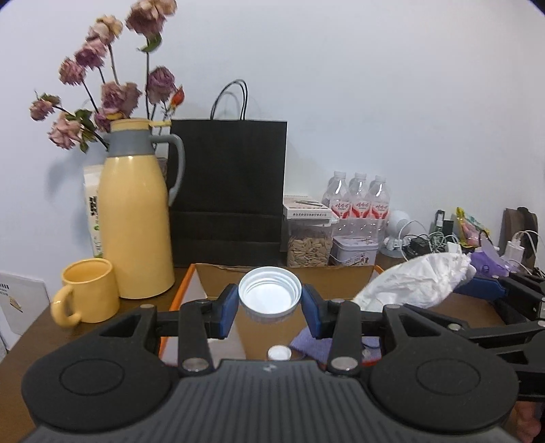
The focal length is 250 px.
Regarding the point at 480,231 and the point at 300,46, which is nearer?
the point at 300,46

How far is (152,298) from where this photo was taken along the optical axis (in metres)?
0.41

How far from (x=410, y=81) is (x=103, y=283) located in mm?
918

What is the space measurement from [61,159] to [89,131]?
0.872 ft

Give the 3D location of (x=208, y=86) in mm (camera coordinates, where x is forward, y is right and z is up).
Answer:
(557, -157, 353)

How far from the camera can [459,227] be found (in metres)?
0.72

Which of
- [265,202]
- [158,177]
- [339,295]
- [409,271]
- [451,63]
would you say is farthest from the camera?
[451,63]

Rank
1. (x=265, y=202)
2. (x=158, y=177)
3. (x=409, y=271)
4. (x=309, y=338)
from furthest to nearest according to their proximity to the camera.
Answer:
1. (x=265, y=202)
2. (x=158, y=177)
3. (x=309, y=338)
4. (x=409, y=271)

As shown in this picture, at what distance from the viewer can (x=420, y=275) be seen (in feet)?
0.51

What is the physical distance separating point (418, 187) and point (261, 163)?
0.52 metres

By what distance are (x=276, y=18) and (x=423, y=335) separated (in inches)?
29.59

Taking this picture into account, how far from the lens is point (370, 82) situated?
0.60 m

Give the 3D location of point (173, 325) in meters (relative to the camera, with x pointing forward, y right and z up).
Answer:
(0.096, -0.041, -0.041)

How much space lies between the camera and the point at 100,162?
0.56 metres

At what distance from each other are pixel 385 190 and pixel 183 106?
0.59 meters

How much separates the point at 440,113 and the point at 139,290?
3.160 ft

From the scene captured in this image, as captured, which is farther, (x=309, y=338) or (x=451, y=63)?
(x=451, y=63)

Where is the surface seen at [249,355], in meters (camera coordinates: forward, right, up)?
(0.310, -0.029, -0.171)

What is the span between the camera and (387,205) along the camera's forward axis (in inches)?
25.67

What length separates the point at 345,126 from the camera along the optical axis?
62.9 centimetres

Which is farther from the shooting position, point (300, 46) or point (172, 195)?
point (300, 46)

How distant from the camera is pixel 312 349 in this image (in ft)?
1.02

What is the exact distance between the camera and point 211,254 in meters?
0.56
